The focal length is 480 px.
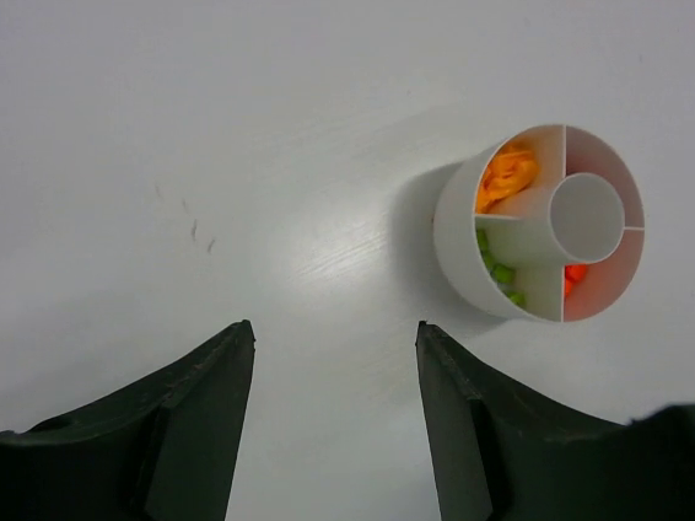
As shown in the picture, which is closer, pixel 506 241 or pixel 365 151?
pixel 506 241

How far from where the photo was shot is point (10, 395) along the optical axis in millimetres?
340

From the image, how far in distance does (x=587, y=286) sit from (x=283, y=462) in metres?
0.29

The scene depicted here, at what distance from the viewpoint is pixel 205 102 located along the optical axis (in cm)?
38.5

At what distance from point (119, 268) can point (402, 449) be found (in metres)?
0.27

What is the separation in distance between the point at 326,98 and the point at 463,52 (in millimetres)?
139

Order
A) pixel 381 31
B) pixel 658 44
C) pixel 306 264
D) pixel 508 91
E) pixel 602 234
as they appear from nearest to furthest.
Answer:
pixel 602 234
pixel 306 264
pixel 381 31
pixel 508 91
pixel 658 44

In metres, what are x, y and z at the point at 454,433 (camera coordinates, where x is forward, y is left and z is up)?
(0.093, -0.021, -0.034)

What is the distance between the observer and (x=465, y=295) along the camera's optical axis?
391 mm

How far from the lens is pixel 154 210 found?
14.59 inches

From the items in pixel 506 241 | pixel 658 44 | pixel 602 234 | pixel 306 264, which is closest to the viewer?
pixel 602 234

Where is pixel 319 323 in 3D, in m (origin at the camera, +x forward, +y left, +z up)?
(0.395, 0.023, -0.052)

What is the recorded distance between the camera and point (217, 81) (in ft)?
1.27

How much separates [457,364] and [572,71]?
46.2 cm

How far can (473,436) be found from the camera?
0.257ft

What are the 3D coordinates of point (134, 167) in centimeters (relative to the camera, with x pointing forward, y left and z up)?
(36.9, 16.2, 7.1)

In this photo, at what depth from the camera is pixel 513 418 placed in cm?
7.3

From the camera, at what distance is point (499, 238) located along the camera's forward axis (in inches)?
14.93

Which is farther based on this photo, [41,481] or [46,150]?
[46,150]

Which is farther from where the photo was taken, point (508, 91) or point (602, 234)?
point (508, 91)

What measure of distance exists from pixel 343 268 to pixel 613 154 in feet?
0.75

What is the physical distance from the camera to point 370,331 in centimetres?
40.5

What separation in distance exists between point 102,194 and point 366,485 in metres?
0.31
